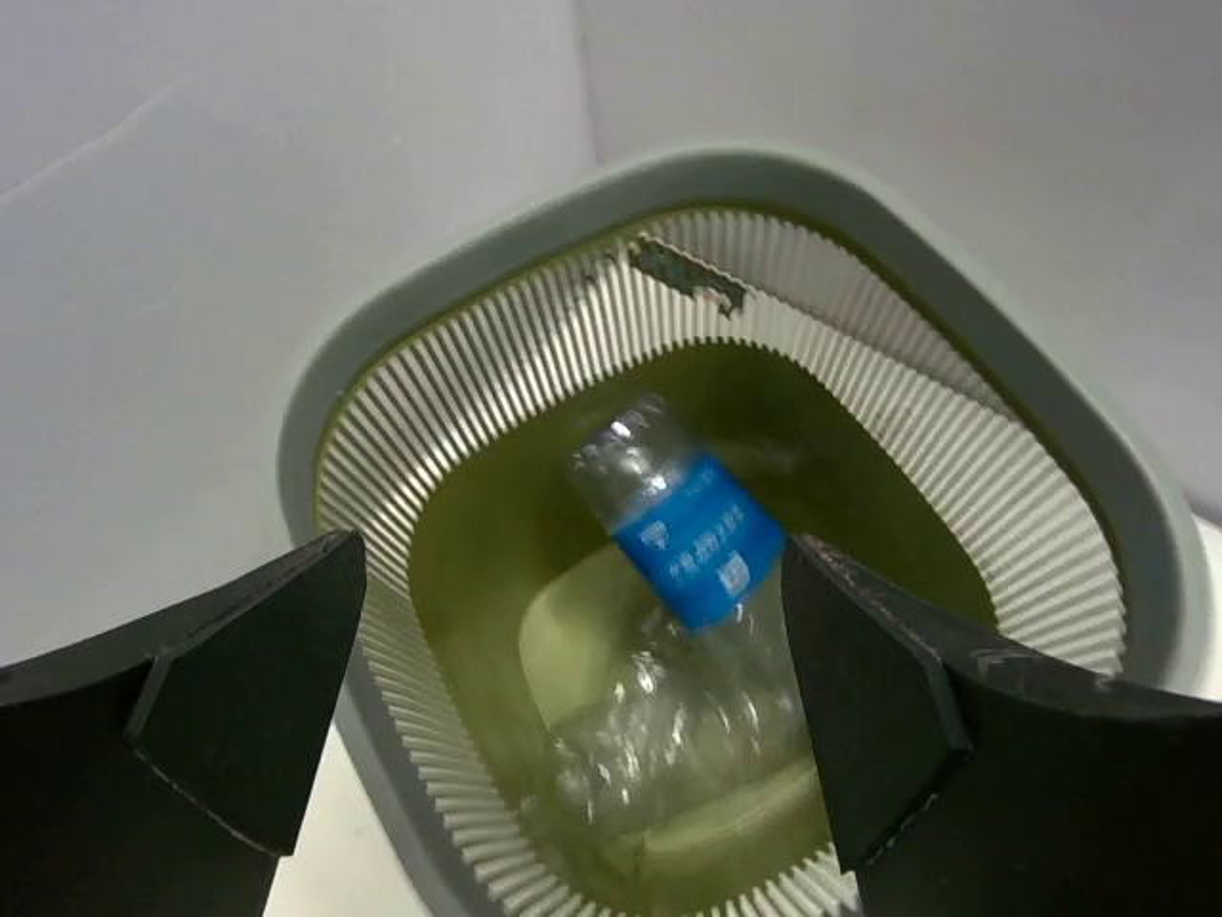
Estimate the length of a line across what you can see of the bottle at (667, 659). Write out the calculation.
Real size: about 19.5 cm
Endpoints: (638, 401), (685, 811)
Size in pixels = sqrt((685 - 638)^2 + (811 - 401)^2) = 413 px
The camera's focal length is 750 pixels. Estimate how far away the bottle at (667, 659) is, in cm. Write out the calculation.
Depth = focal length * real size / size in pixels = 750 * 19.5 / 413 = 35.4 cm
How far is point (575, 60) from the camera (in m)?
0.545
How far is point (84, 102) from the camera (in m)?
0.301
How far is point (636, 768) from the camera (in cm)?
32.7
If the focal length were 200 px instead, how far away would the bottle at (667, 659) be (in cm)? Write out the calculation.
Depth = focal length * real size / size in pixels = 200 * 19.5 / 413 = 9.4 cm
